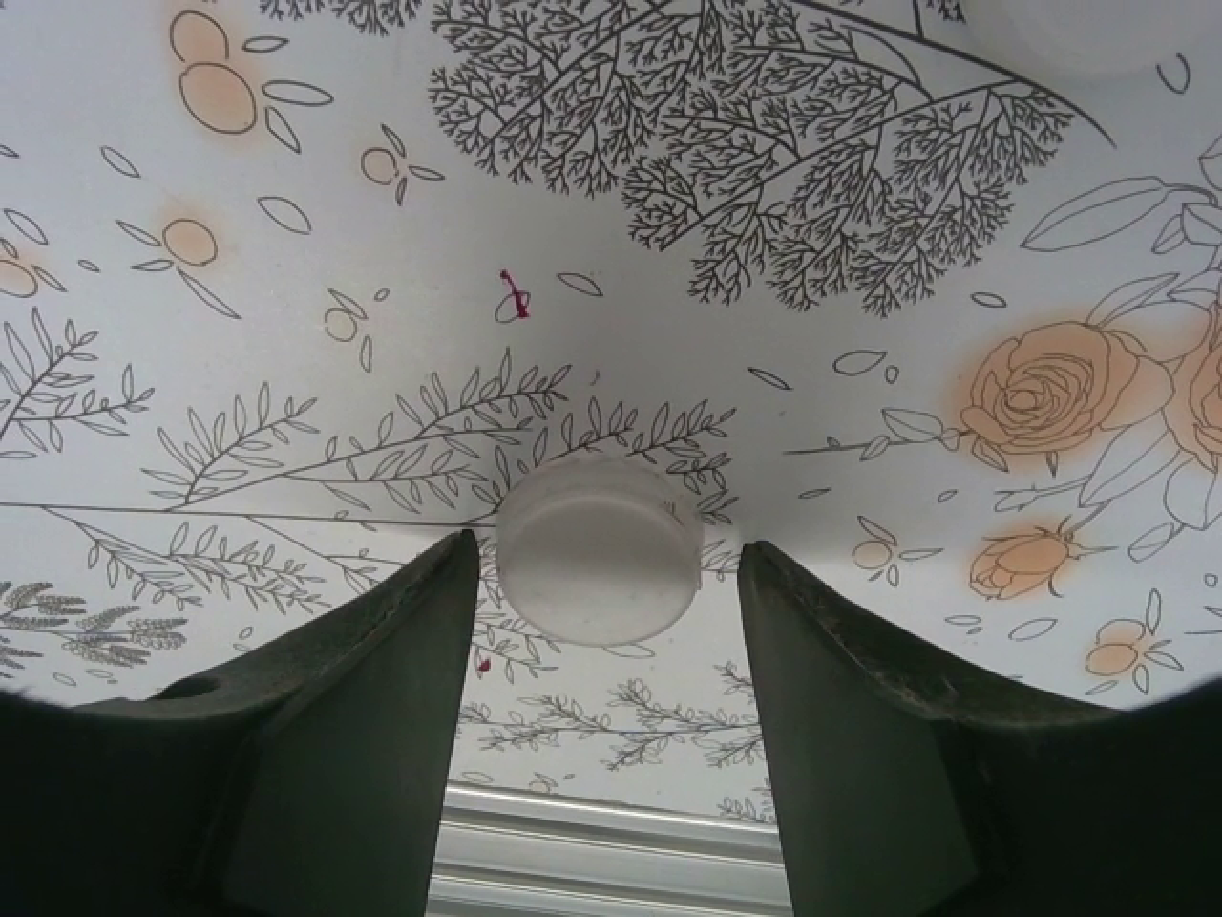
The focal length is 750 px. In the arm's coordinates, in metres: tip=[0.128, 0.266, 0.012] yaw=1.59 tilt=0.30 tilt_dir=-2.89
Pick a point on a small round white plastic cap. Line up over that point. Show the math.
Small round white plastic cap: at (600, 551)
Where the gripper would land: (605, 552)
Gap right in the image ≈ -0.001 m
Gap up in the image ≈ 0.005 m
Image right, in the arm's axes = (cos(yaw), sin(yaw)) = (cos(1.59), sin(1.59)) = (-0.019, 1.000)
Image up, in the arm's axes = (-sin(yaw), cos(yaw)) = (-1.000, -0.019)
Move = gap right · image right + gap up · image up = -0.001 · (-0.019, 1.000) + 0.005 · (-1.000, -0.019) = (-0.005, -0.001) m
New position = tip + move = (0.128, 0.266) + (-0.005, -0.001) = (0.123, 0.265) m
Distance to move = √((-0.005)² + (-0.001)²) = 0.005 m
Lined up to begin with (within 0.02 m)? 0.005 < 0.02, so yes
